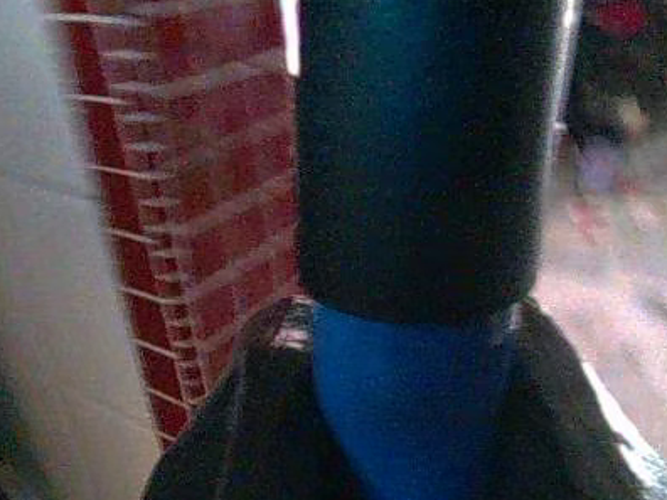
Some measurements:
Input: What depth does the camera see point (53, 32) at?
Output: 45.6 centimetres
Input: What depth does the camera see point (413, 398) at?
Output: 6.1 centimetres
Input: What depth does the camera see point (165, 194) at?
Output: 47.6 centimetres
